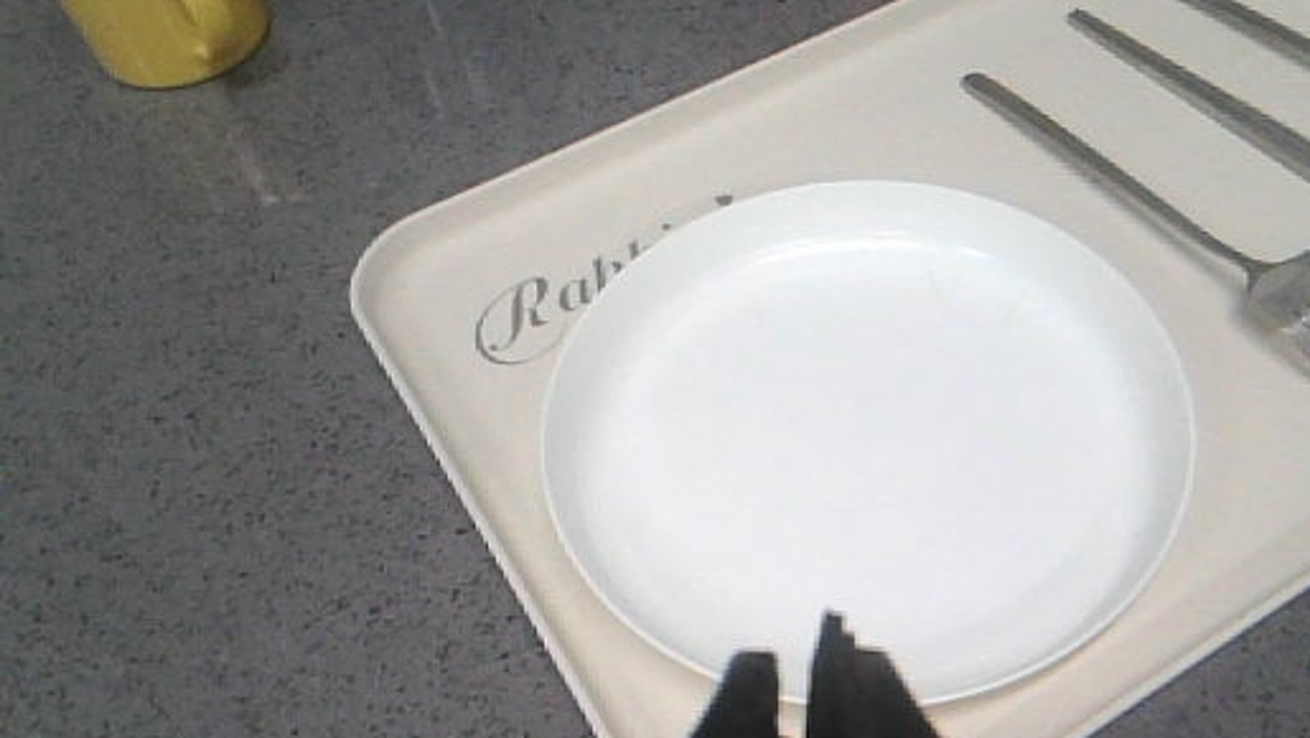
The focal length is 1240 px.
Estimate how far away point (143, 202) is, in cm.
44.9
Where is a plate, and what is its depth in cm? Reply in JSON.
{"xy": [863, 423], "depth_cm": 37.1}
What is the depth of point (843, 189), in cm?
41.0
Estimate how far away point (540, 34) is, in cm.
49.6
